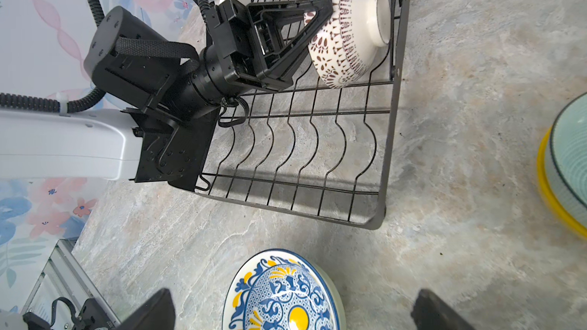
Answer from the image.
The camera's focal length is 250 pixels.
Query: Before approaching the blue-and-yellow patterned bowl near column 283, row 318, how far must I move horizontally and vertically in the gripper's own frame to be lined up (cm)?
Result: Left: 1.5 centimeters, then down: 17.3 centimeters
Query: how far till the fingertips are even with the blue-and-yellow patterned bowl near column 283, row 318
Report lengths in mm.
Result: Approx. 108 millimeters
